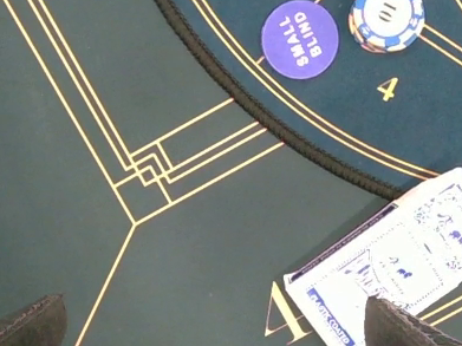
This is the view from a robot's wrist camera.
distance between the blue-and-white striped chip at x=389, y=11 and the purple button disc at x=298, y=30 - 5.4 cm
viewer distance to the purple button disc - 31.1 cm
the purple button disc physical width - 4.7 cm
